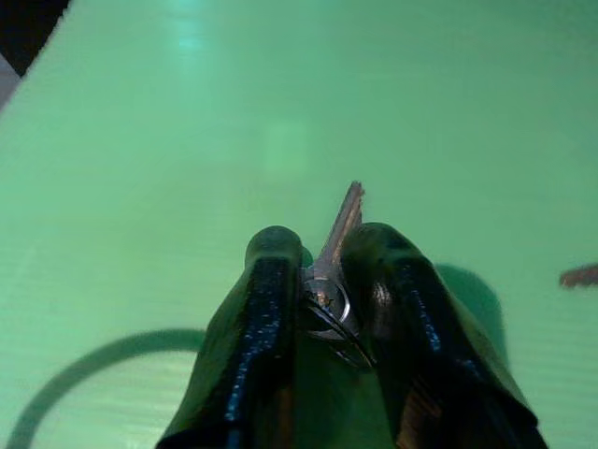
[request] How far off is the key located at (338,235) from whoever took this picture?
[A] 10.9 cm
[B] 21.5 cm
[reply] A
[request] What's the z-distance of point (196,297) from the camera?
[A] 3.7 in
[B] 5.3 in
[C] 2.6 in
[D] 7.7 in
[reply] A
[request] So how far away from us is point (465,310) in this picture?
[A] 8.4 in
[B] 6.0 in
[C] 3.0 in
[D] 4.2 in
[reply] C
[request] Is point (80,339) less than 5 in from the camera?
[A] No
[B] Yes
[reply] B
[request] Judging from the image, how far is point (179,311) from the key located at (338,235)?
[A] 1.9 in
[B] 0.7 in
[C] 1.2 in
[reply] A
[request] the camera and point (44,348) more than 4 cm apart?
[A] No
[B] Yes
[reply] B
